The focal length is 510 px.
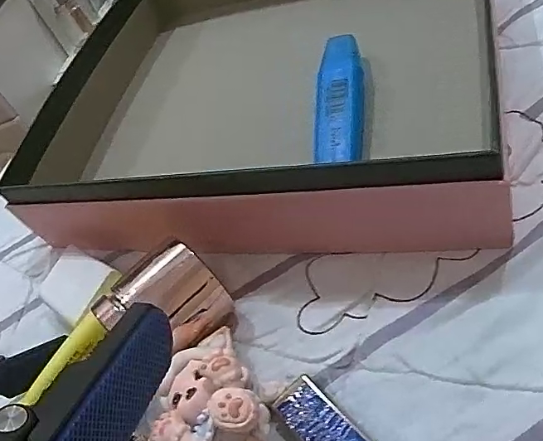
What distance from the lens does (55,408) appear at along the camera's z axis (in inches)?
3.19

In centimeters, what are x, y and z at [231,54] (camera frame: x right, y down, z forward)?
(-3.2, -11.9, 35.8)

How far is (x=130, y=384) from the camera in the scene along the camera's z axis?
0.099 m

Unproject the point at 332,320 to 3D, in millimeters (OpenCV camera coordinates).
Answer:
(25, 43, 216)

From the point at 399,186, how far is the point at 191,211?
9.8cm

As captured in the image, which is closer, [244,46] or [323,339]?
[323,339]

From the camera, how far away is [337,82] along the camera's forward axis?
10.53 inches

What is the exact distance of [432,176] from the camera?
0.174 metres

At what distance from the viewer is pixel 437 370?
18.4cm

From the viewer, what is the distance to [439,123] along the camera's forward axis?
247 millimetres

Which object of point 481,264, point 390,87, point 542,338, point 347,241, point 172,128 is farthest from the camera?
point 172,128

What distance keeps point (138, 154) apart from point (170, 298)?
143mm

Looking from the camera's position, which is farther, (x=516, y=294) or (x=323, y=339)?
(x=323, y=339)

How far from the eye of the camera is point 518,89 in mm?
240

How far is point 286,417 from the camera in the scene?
0.189 metres

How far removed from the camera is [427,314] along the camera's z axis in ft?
0.650

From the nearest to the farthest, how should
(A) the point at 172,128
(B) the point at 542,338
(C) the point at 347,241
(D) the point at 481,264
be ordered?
(B) the point at 542,338 < (D) the point at 481,264 < (C) the point at 347,241 < (A) the point at 172,128

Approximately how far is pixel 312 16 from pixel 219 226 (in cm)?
19.0

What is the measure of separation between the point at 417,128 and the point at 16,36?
1.112 m

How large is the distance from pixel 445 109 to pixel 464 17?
0.082 m

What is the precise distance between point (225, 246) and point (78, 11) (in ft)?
3.605

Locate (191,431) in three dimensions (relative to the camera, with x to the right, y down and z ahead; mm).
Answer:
(-33, 79, 180)
